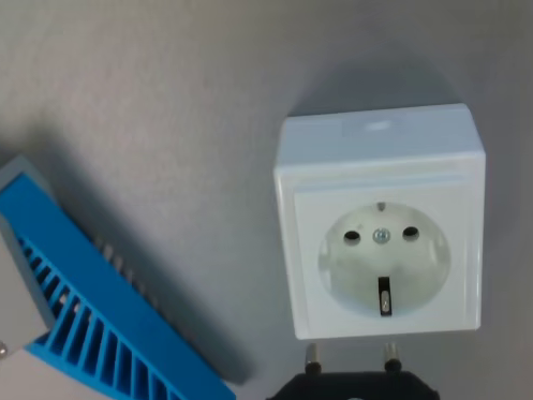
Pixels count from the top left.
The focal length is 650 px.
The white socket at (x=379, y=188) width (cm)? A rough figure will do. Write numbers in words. six centimetres
